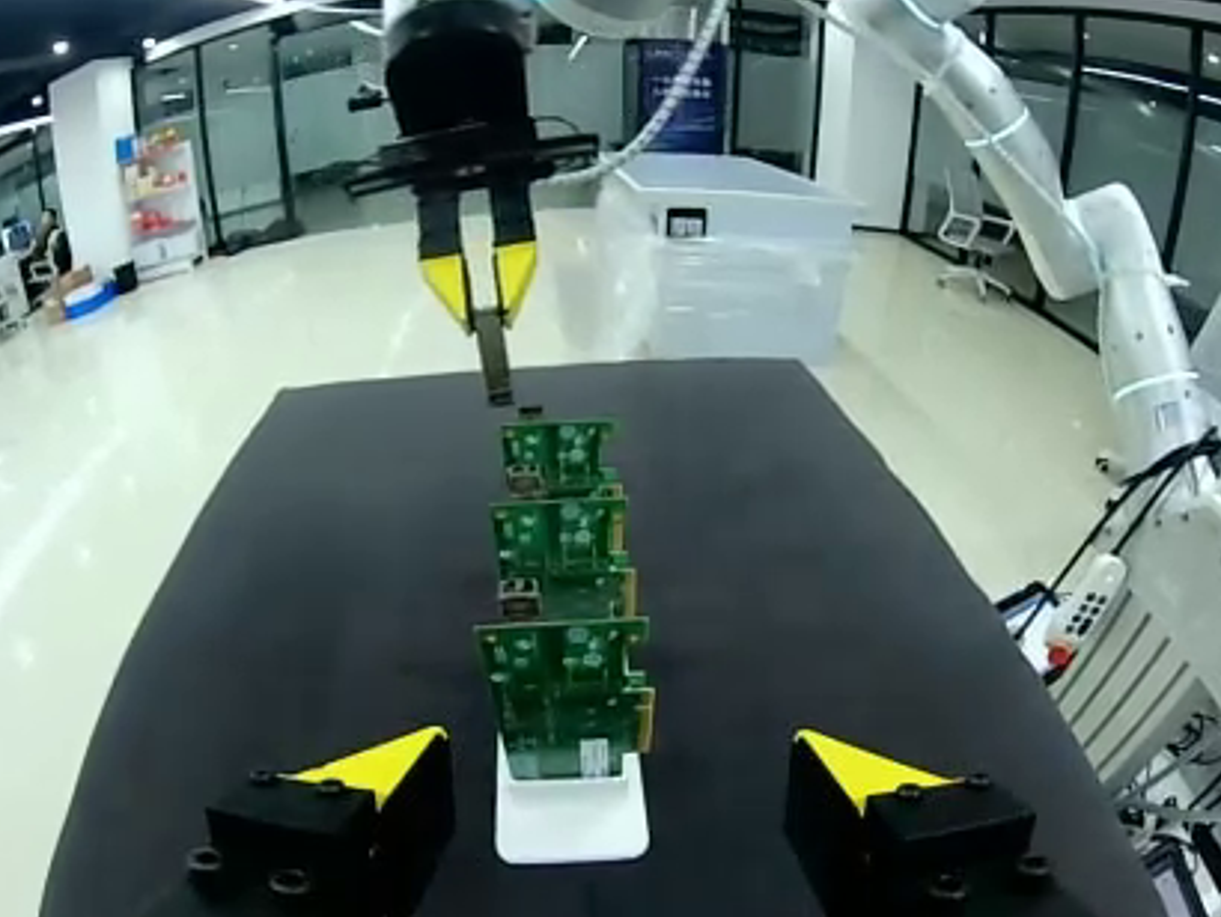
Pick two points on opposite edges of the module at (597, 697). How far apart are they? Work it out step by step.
Physical span ≈ 6.7 cm
Edge pixels: (496, 703), (654, 694)
Apparent span = √((654 − 496)² + (703 − 694)²) = 158 px
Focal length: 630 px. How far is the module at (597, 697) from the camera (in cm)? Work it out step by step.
Depth = focal length × physical span / apparent span = 630 × 6.7 / 158 = 26.7 cm
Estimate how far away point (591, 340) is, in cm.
291.6
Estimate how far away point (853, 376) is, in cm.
276.4
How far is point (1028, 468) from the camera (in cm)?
219.2
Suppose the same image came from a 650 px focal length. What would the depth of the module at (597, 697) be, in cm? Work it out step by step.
Depth = focal length × physical span / apparent span = 650 × 6.7 / 158 = 27.6 cm
